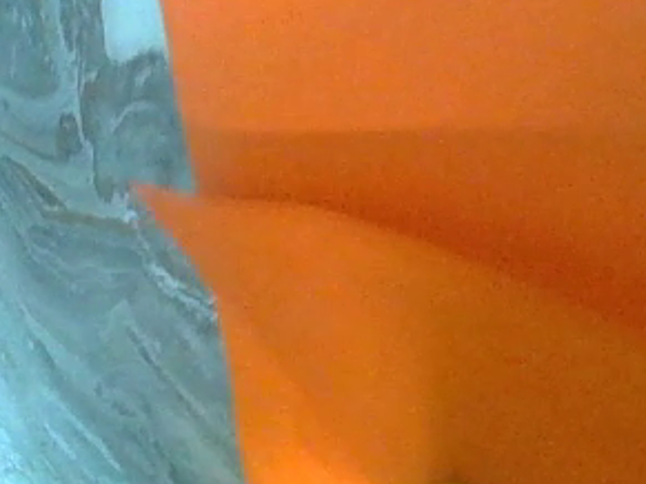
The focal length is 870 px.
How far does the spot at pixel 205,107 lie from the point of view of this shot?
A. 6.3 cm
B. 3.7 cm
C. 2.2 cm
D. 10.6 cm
D
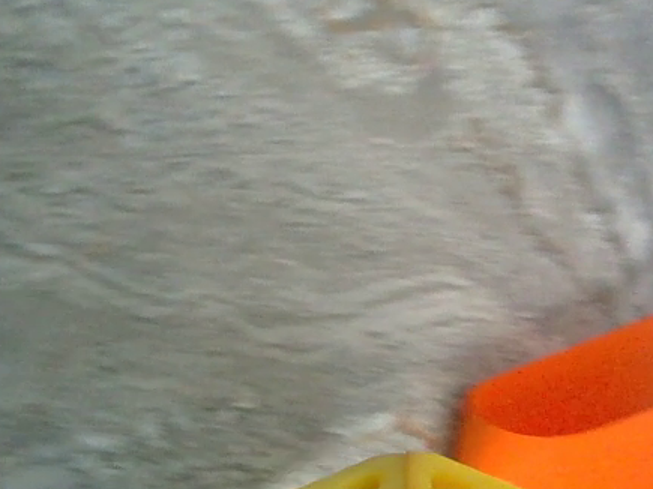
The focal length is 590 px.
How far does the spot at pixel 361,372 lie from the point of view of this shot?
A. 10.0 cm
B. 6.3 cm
A
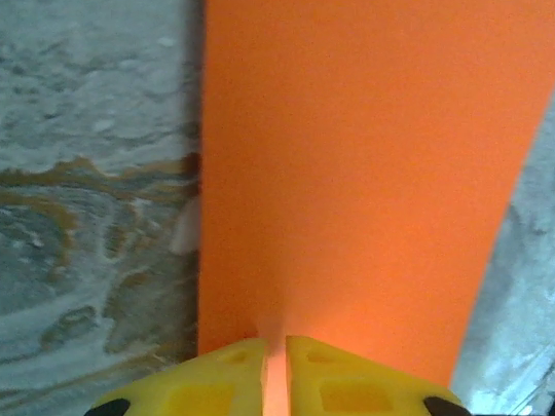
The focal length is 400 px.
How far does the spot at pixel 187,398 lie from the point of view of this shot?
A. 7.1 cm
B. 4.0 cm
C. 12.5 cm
A
